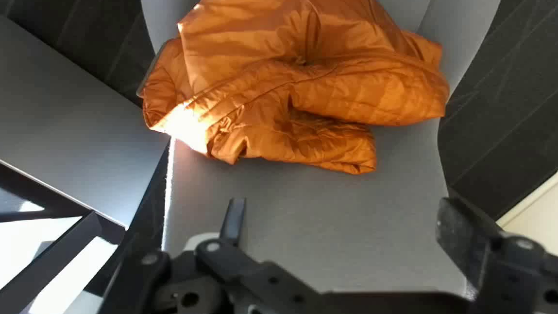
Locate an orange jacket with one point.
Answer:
(305, 84)

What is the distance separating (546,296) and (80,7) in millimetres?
1246

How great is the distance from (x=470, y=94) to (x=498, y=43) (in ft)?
0.55

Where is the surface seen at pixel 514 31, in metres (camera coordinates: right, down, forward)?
(0.702, -0.373, 1.072)

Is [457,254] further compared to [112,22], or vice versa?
[112,22]

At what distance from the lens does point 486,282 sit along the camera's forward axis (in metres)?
0.09

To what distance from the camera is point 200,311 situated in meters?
0.11

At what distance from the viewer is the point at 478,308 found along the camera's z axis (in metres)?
0.08

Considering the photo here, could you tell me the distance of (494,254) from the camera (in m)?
0.12

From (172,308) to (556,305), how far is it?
0.12 m

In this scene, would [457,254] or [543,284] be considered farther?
[457,254]

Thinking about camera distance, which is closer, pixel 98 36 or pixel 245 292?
pixel 245 292

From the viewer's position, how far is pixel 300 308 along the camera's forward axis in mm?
81

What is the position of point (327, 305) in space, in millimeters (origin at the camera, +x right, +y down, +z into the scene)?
(11, 34, 80)

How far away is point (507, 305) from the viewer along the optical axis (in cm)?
8.1

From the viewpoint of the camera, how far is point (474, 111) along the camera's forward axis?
1.20 meters

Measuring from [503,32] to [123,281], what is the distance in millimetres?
1276

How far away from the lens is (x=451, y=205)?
0.15 m

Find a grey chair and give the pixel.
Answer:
(324, 215)
